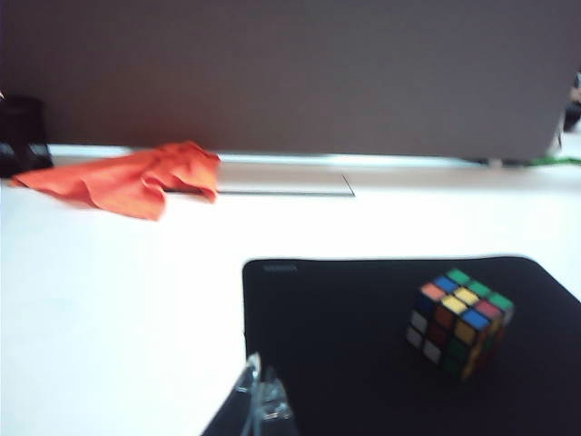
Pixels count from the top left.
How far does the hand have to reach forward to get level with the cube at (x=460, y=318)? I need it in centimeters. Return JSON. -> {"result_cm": 18.0}
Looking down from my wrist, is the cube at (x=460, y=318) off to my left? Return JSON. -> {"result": false}
